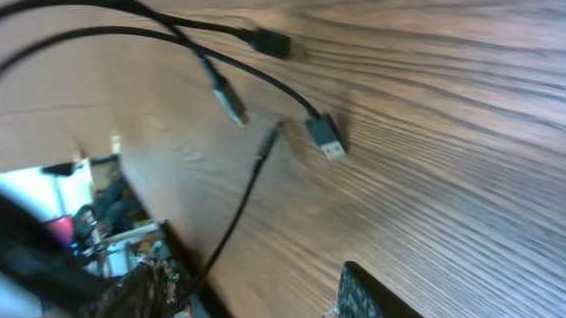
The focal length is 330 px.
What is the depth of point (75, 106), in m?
0.83
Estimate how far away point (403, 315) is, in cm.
6.3
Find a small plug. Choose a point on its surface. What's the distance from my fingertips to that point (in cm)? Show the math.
Where the fingertips would meet: at (256, 276), depth ≈ 9.5 cm
Small plug: at (321, 127), depth ≈ 20.1 cm
Forward = object depth − fingertip depth = 20.1 − 9.5 = 10.6 cm
Right of the fingertips ≈ 4.0 cm
Down from the fingertips ≈ -5.3 cm
Distance = √(forward² + right² + down²) = √(10.6² + 4.0² + (-5.3)²) = 12.5 cm
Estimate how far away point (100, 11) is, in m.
0.76
